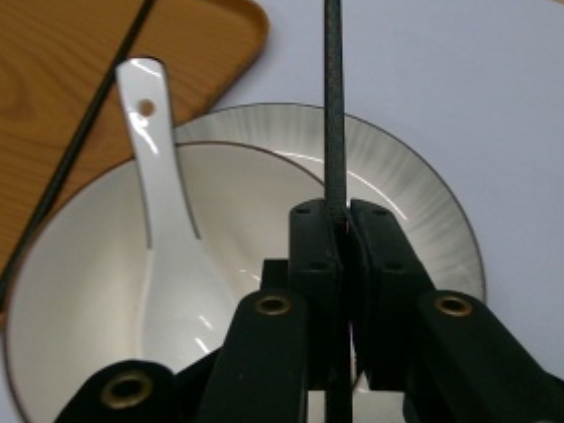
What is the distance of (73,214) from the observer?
15.4 cm

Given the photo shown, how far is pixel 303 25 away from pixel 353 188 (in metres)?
0.14

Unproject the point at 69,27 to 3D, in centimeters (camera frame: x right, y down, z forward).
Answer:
(-14.2, -12.4, 30.0)

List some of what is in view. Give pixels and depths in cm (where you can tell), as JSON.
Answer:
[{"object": "thin black chopstick", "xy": [333, 89]}, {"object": "bowl", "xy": [77, 280], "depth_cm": 15.9}]

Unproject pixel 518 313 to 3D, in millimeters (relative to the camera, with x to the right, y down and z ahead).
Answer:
(116, 50, 207)

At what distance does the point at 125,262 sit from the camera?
6.73 inches

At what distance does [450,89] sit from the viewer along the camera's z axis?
27.7 centimetres

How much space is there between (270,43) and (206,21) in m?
0.05

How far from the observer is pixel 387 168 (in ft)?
0.72

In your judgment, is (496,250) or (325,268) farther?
(496,250)

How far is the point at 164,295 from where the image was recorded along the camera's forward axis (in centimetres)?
17.0

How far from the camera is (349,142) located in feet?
0.75

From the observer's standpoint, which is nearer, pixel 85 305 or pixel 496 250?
pixel 85 305

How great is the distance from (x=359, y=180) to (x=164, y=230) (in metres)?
0.11

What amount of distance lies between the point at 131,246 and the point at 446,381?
13.6 centimetres

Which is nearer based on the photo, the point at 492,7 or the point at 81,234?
the point at 81,234

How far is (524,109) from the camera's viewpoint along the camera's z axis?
269mm

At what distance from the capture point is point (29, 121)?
0.859 ft
